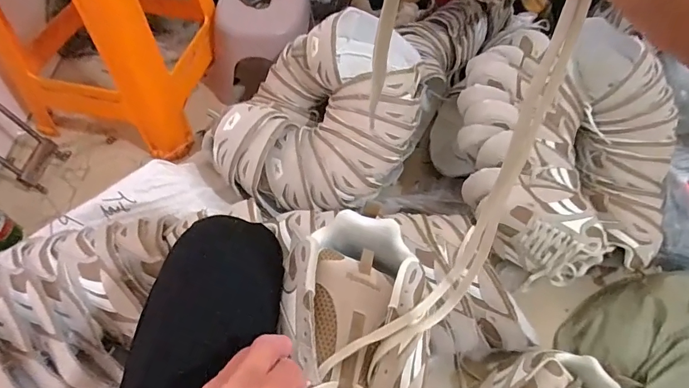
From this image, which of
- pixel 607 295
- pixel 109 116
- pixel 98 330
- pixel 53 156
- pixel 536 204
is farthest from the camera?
pixel 109 116

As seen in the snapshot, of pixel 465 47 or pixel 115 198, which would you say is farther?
pixel 465 47

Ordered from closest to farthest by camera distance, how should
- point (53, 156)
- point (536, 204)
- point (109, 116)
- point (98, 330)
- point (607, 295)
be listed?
1. point (98, 330)
2. point (536, 204)
3. point (607, 295)
4. point (53, 156)
5. point (109, 116)

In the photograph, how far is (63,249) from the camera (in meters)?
0.547

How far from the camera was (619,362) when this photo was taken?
66.8cm

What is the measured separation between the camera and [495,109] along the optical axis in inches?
29.26

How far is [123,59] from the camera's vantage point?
30.65 inches

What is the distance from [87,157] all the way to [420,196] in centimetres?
72.9

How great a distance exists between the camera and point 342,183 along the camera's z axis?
2.364 ft

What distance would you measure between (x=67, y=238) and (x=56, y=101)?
56.4 centimetres

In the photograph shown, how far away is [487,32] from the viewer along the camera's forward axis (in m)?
1.079

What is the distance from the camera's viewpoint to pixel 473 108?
755 millimetres

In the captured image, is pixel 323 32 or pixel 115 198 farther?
pixel 323 32

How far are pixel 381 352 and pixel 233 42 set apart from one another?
82.9 cm

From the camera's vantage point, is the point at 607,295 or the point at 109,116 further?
the point at 109,116

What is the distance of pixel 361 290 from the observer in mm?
358

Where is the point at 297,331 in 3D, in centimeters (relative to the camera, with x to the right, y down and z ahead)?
(-3.6, 10.7, 33.0)

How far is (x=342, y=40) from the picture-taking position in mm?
835

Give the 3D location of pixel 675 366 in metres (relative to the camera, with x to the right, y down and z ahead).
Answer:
(0.487, 0.254, 0.640)

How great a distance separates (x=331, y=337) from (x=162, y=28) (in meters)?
1.070

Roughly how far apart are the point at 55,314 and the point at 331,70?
56.5 centimetres

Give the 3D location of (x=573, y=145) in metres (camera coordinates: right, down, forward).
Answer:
(0.421, -0.090, 0.795)

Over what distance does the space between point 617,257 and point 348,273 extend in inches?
26.21
